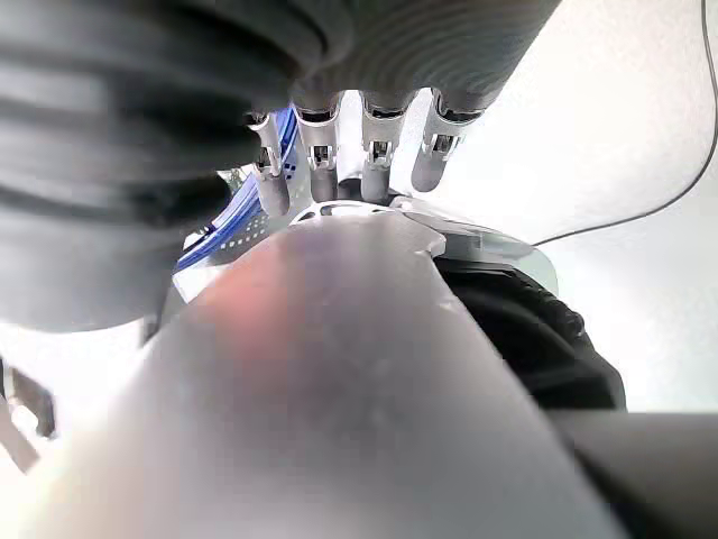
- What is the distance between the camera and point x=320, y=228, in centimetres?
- 10.4 centimetres
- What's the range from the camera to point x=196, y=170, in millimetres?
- 65 millimetres
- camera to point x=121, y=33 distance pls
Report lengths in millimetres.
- 32 millimetres
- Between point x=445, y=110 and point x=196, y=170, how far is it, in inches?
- 3.9 inches
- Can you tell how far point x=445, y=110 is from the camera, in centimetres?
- 12.9 centimetres
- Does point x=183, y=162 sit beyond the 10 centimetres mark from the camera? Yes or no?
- no
